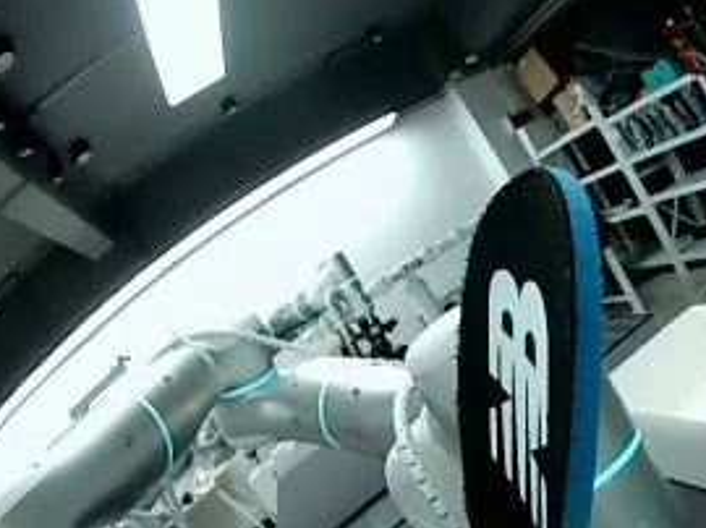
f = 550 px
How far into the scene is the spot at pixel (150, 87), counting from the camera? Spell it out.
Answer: three hundred eighty-one centimetres
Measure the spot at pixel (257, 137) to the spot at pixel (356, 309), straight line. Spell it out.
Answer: three hundred sixty-five centimetres
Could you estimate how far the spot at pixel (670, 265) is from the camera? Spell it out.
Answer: four hundred sixteen centimetres
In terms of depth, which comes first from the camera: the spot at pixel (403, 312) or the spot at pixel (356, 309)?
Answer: the spot at pixel (356, 309)
